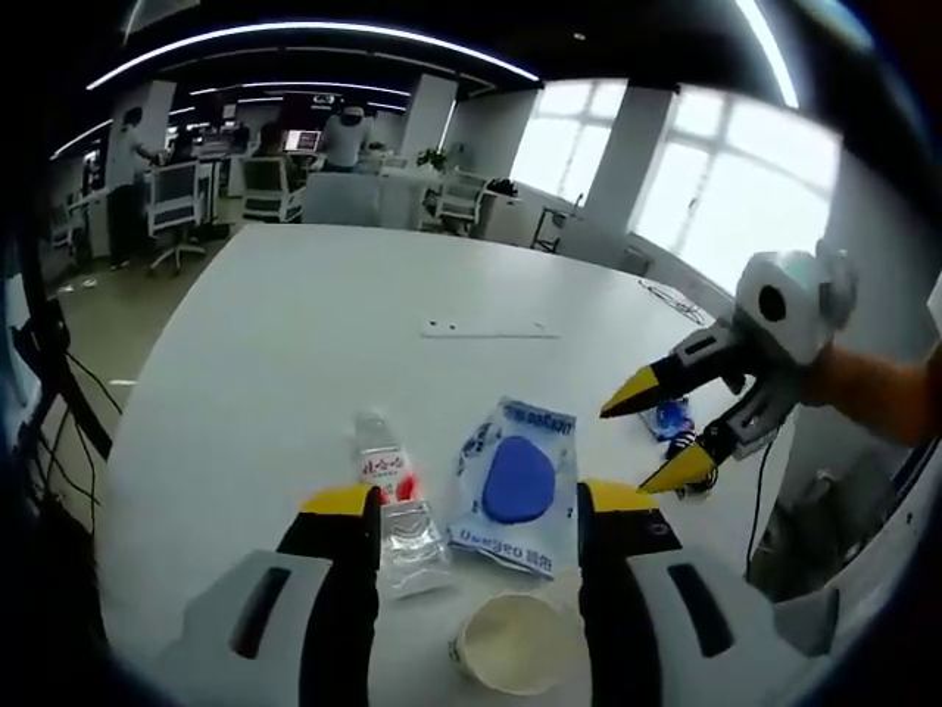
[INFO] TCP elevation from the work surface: 15.8 centimeters
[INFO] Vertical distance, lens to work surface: 26.6 centimeters
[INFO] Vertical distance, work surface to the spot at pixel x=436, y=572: 2.8 centimeters
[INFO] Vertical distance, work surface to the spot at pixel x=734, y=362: 21.9 centimeters
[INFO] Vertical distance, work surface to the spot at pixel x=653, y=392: 17.4 centimeters
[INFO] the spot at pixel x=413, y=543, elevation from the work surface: 4.4 centimeters
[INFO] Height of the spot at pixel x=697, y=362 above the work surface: 20.5 centimeters
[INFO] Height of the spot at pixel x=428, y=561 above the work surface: 3.8 centimeters
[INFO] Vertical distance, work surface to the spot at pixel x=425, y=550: 4.1 centimeters
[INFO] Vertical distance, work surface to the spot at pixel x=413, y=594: 0.0 centimeters
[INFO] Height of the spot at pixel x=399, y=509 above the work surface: 5.2 centimeters
